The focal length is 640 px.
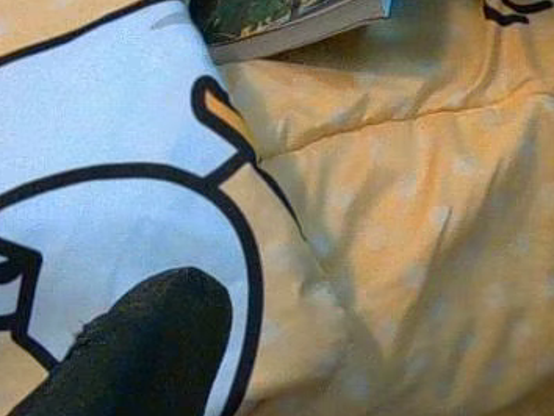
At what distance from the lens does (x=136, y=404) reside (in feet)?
0.237

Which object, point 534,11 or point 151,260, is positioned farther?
point 534,11

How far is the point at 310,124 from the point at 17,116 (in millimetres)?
113

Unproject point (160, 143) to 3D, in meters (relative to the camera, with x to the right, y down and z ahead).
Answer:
(-0.040, -0.022, 0.240)

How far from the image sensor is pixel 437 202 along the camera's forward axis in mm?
276

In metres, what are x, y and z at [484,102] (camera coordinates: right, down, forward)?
(0.096, -0.049, 0.292)

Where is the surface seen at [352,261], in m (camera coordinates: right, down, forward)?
(0.033, 0.023, 0.275)

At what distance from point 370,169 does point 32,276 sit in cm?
13.9

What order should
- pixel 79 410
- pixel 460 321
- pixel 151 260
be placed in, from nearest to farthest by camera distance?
pixel 79 410 < pixel 151 260 < pixel 460 321

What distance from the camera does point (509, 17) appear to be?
306mm

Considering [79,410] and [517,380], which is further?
[517,380]

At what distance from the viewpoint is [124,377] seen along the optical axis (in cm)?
7.1

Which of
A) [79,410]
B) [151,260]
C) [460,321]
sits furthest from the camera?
[460,321]

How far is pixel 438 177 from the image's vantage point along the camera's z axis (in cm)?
27.9

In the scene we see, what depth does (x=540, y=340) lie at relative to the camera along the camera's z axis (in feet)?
0.978

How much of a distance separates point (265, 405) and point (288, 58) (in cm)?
15.8

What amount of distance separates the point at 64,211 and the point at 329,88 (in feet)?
0.409

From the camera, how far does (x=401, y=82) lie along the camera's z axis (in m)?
0.295

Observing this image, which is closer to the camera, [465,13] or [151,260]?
[151,260]

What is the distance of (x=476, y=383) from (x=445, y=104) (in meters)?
0.135

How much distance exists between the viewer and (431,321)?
0.279 metres

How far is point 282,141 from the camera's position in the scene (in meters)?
0.286

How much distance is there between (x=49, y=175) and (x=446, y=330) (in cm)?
17.4
